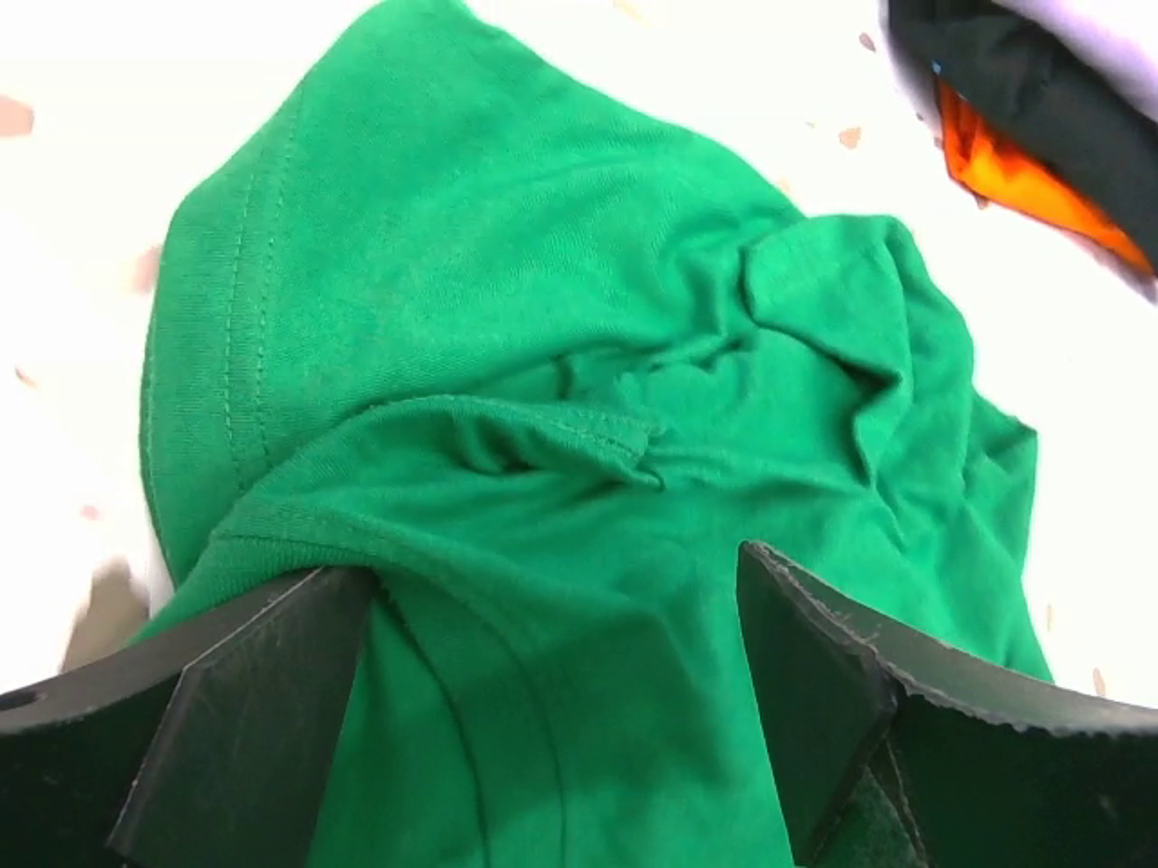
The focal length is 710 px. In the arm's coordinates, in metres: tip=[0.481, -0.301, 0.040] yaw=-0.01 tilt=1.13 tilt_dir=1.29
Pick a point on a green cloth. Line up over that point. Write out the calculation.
Green cloth: pixel (500, 344)
Going straight down, the gripper lands at: (501, 561)
Error right in the picture ≈ -0.002 m
Error up in the picture ≈ 0.055 m
Picture right, in the arm's axes = (cos(yaw), sin(yaw)) = (cos(-0.01), sin(-0.01)) = (1.000, -0.010)
Picture up, in the arm's axes = (-sin(yaw), cos(yaw)) = (0.010, 1.000)
Move = error right × picture right + error up × picture up = -0.002 × (1.000, -0.010) + 0.055 × (0.010, 1.000) = (-0.001, 0.055) m
Goal = tip + move = (0.481, -0.301) + (-0.001, 0.055) = (0.480, -0.246) m
Distance to move = √((-0.001)² + 0.055²) = 0.055 m
Lined up already (within 0.02 m)? 0.055 ≥ 0.02, so no
